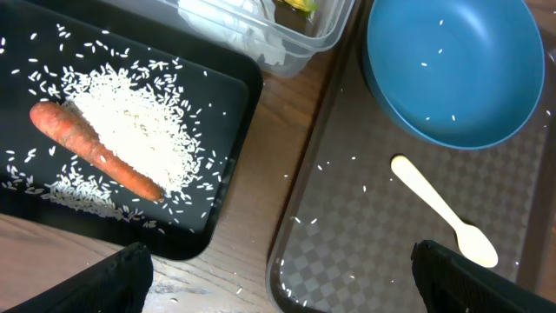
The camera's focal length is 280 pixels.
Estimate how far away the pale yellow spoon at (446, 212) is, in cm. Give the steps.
Real span ~ 16.5 cm
Edges: (398, 155), (492, 267)
Apparent span = sqrt((492 - 398)**2 + (267 - 155)**2) = 146 px
Depth = focal length * real span / apparent span = 280 * 16.5 / 146 = 31.6 cm
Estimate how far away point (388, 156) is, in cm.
30.8
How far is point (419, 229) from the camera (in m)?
0.307
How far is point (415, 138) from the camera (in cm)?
31.5
